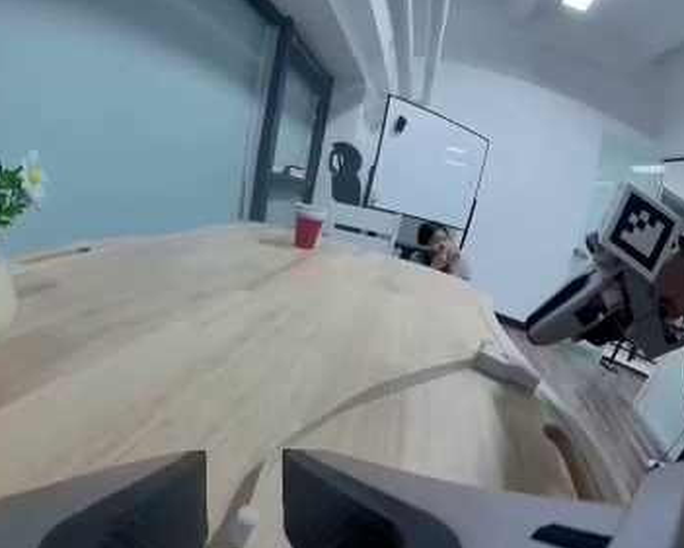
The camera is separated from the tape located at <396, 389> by 254 mm.
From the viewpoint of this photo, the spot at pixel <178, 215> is 1076 mm away.
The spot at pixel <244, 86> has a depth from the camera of 1285 mm.
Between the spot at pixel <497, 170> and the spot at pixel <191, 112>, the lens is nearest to the spot at pixel <191, 112>.
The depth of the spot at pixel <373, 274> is 641 mm.
